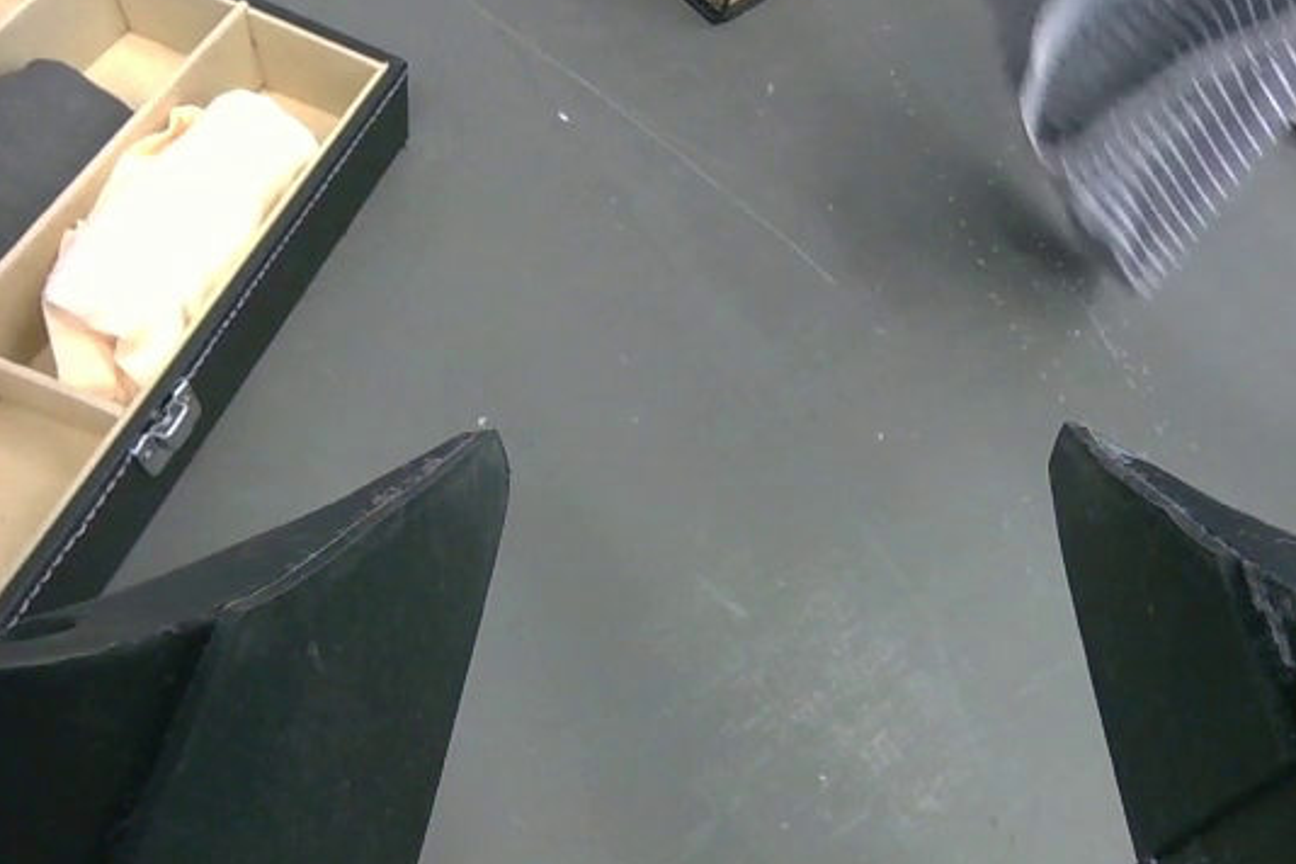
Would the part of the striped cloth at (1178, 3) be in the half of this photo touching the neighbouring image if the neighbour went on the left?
no
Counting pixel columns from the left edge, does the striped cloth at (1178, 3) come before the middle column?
no
